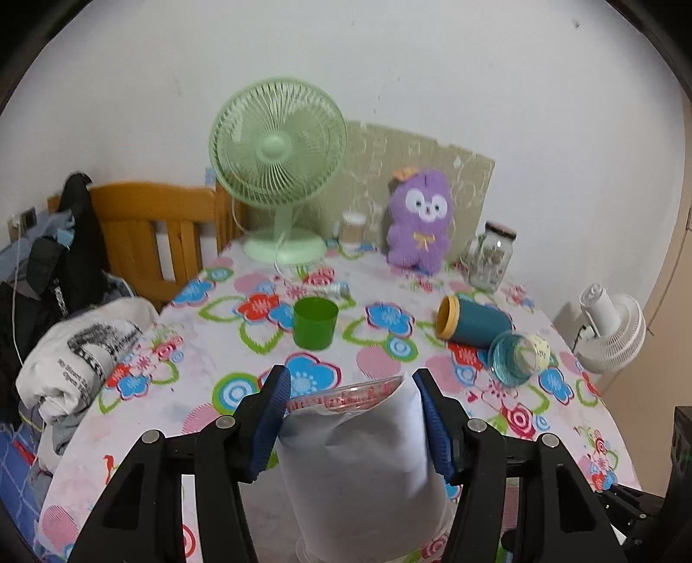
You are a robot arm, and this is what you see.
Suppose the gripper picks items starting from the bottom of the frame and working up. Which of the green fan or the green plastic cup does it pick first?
The green plastic cup.
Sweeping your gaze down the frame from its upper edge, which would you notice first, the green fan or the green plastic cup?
The green fan.
